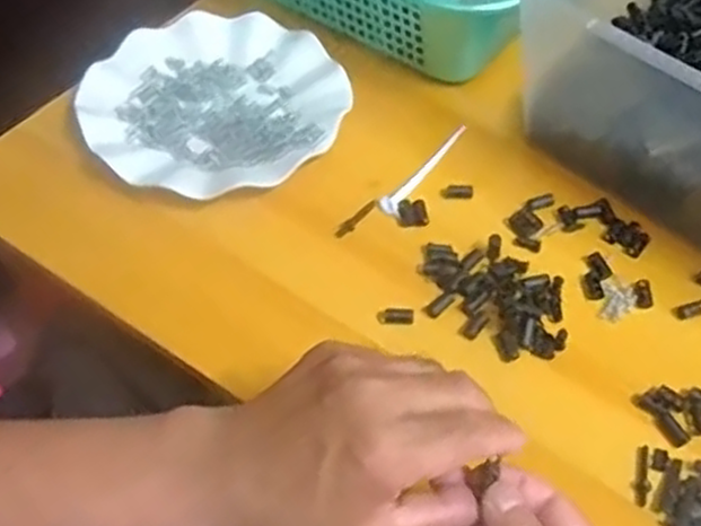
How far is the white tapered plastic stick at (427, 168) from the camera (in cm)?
59.3
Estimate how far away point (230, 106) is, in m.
0.593
